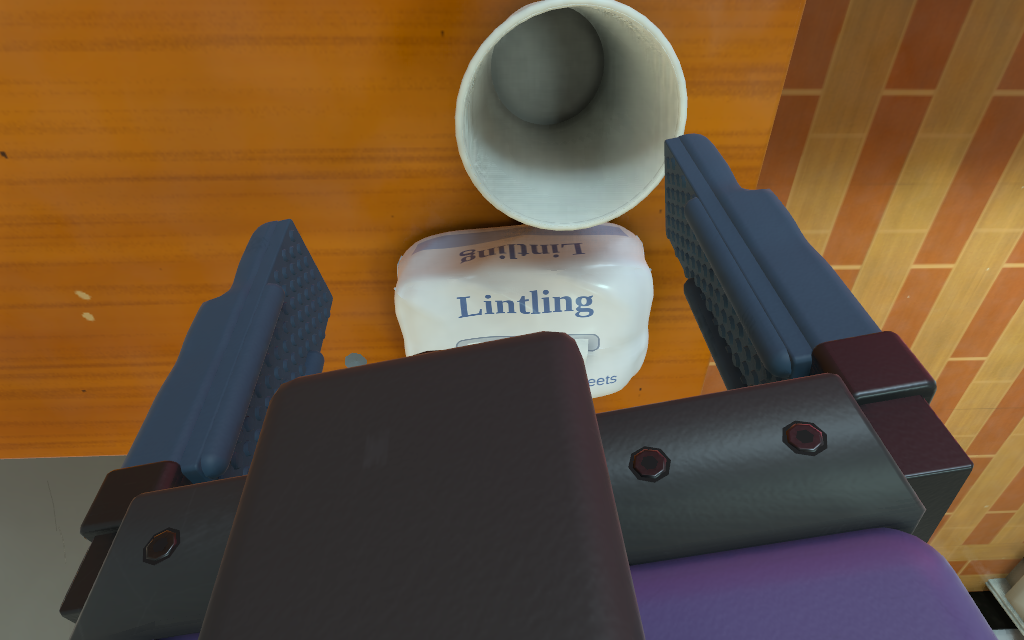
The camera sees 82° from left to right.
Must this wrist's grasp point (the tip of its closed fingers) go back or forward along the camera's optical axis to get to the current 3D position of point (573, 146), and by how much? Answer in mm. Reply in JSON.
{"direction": "forward", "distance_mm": 100}

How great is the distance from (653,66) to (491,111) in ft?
0.239

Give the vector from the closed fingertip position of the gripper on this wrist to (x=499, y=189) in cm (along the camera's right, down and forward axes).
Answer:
(0.3, -2.2, 5.8)

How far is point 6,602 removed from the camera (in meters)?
0.715

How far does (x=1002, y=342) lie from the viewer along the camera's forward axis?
1.367 metres

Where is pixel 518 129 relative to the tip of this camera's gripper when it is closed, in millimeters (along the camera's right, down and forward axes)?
(10, -60, 107)

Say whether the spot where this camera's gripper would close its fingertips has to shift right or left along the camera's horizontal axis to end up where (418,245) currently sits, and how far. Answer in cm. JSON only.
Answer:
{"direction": "left", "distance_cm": 4.0}

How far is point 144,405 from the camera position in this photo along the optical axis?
0.371m

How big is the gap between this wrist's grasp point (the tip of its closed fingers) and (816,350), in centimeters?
9.2

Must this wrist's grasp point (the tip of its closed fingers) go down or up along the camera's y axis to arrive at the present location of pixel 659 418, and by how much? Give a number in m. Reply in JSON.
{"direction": "down", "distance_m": 0.038}

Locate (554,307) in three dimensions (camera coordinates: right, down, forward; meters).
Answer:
(0.020, -0.006, 0.278)

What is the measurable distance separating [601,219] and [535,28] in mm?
98

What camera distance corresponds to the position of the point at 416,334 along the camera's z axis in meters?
0.290

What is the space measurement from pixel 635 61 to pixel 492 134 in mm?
61

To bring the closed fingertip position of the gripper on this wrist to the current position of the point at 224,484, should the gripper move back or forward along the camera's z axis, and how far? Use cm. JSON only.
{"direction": "back", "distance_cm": 7.8}

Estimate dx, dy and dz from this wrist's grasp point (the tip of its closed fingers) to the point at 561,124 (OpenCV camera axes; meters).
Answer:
(0.030, -0.066, 0.117)

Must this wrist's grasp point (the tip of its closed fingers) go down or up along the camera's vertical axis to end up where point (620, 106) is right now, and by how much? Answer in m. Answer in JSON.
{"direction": "up", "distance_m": 0.063}

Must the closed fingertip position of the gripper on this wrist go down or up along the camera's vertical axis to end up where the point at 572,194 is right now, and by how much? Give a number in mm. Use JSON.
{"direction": "up", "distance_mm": 24}

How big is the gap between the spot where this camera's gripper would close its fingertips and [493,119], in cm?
10.8

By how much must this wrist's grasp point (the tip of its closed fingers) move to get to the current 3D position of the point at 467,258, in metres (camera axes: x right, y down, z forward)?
(-0.014, -0.004, 0.123)
